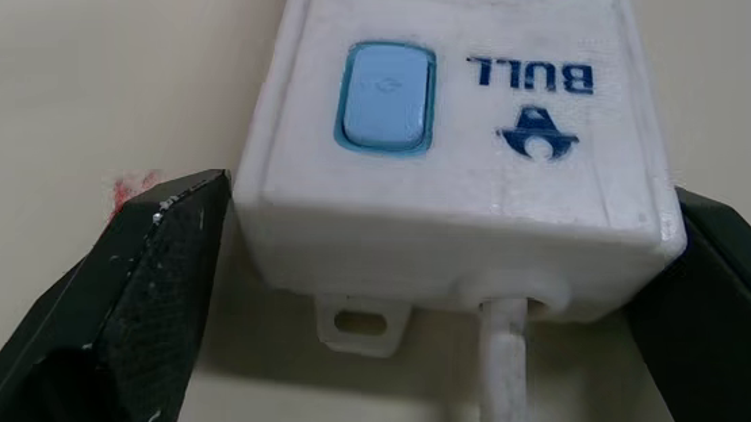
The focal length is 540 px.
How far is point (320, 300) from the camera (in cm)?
8.6
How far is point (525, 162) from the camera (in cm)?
7.1
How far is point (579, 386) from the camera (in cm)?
8.7
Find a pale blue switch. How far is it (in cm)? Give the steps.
Pixel: (386, 100)
Endpoints: (343, 95), (431, 99)
Span in the image = √((431 − 343)² + (99 − 95)²) = 88 px
Real span ≈ 1.2 cm
Distance from the camera = focal length × real span ÷ span in the image = 540 × 1.2 ÷ 88 = 7.4 cm
